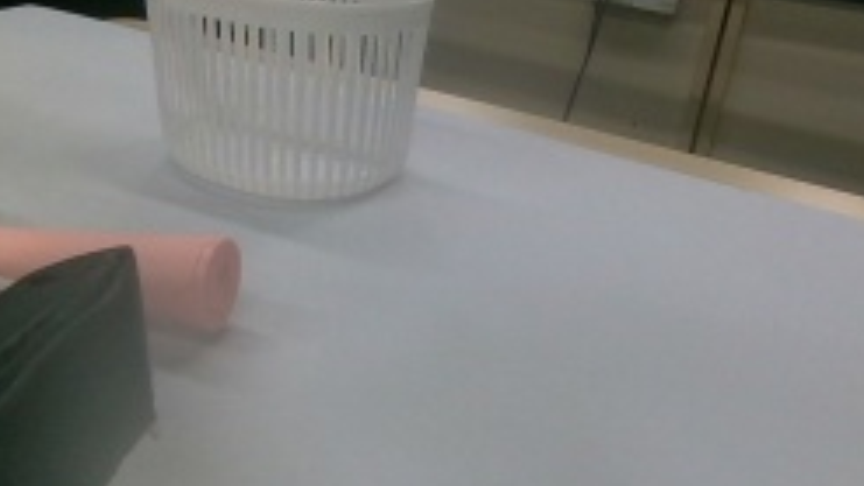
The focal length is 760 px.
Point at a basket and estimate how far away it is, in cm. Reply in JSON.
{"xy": [288, 36], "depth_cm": 31.3}
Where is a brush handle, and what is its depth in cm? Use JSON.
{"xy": [187, 263], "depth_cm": 23.8}
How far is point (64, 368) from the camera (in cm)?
6.8
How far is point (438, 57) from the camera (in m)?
1.676
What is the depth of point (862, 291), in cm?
33.2
